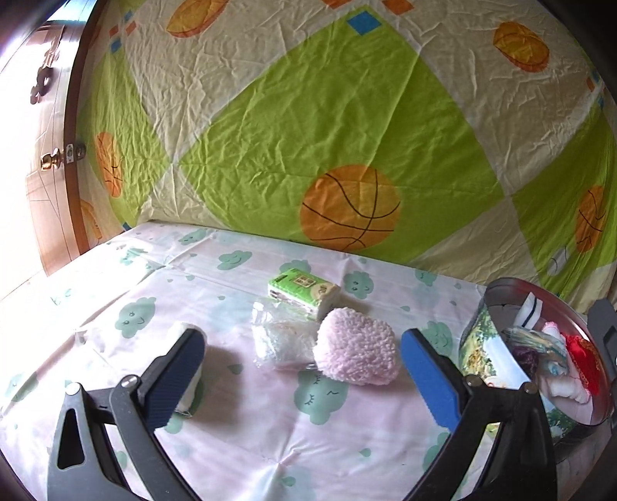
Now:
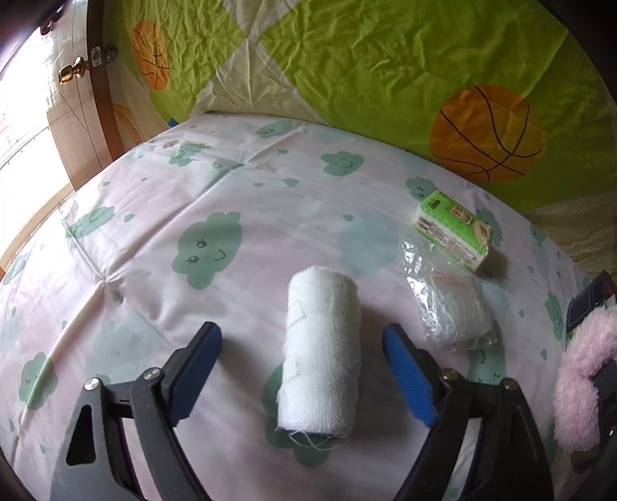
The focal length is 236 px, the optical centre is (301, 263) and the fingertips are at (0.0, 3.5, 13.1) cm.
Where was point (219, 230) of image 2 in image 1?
[143, 307]
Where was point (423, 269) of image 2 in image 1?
[262, 322]
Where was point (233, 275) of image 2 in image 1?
[147, 331]
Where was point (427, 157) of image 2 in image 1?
[306, 242]
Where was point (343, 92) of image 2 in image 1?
[234, 203]
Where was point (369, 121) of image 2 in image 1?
[256, 223]
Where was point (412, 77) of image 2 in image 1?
[277, 181]
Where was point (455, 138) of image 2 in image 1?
[320, 221]
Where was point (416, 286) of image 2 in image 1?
[254, 331]
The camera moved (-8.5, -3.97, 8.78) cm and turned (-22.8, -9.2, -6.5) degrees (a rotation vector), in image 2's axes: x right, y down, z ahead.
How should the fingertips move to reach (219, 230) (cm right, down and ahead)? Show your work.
Match in image 1: (143, 307)
Lens distortion: too large to triangulate
Estimated depth ≈ 16.4 cm
Right of the camera ≈ -6.0 cm
Down from the camera ≈ -2.4 cm
Offset = (right, down, depth) - fingertips = (-6.0, -2.4, 16.4) - (0.0, 3.5, 13.1) = (-6.0, -5.9, 3.3) cm
Would the fingertips close on that exact spot? no
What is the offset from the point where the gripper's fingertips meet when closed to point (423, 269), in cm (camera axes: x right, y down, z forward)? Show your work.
Match in image 1: (262, 322)
Lens distortion: too large to triangulate
Estimated depth ≈ 14.4 cm
Right of the camera ≈ 8.2 cm
Down from the camera ≈ 0.4 cm
Offset = (right, down, depth) - fingertips = (8.2, 0.4, 14.4) - (0.0, 3.5, 13.1) = (8.2, -3.1, 1.3) cm
Would the fingertips close on that exact spot? no
